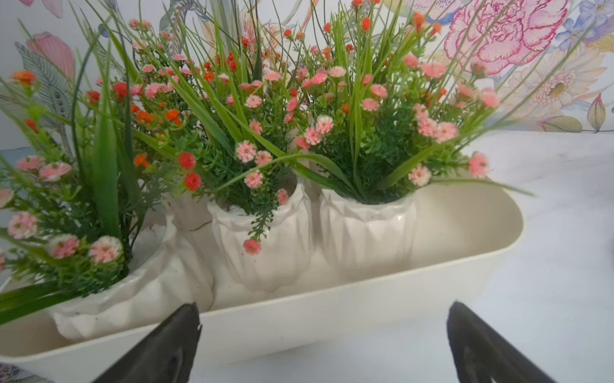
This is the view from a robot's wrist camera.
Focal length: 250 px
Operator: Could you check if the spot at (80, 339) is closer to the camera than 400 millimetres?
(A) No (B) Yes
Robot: (B)
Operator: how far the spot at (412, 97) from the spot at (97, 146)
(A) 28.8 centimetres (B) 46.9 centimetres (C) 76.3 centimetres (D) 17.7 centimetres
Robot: (D)
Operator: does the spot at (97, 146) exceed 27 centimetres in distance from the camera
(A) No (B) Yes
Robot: (A)
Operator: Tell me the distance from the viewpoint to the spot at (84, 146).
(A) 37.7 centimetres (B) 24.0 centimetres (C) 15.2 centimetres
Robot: (C)
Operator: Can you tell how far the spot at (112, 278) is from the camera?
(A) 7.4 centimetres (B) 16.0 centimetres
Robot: (B)
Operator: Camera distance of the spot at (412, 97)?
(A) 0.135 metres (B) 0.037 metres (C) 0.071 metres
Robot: (A)
